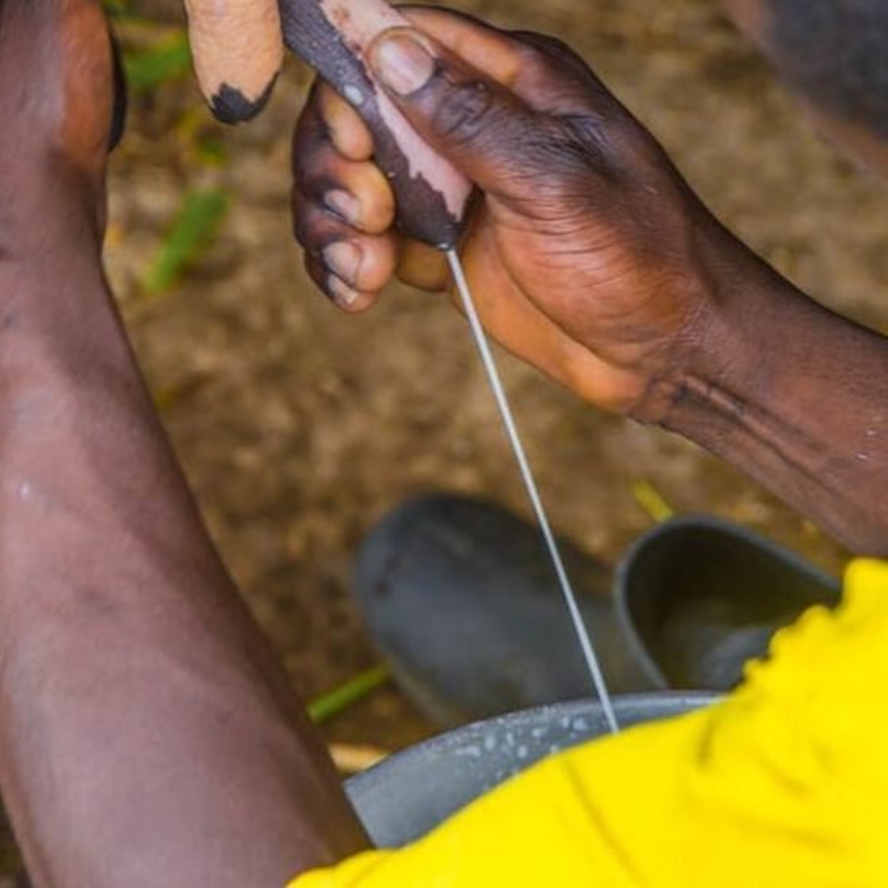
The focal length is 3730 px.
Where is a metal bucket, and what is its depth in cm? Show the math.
Location: (486, 758)
Edges: (356, 809), (708, 692)
Apparent span = √((708 - 356)² + (809 - 692)²) = 371 px
True span ≈ 12.1 cm
Depth = focal length · true span / apparent span = 3730 · 12.1 / 371 = 121.7 cm
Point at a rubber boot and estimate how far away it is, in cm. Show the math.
Location: (481, 611)
Edges: (358, 554), (652, 687)
Apparent span = √((652 - 358)² + (687 - 554)²) = 323 px
True span ≈ 14.0 cm
Depth = focal length · true span / apparent span = 3730 · 14.0 / 323 = 161.7 cm
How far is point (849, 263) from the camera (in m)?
1.786
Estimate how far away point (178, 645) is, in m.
1.108
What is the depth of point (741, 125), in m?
1.825
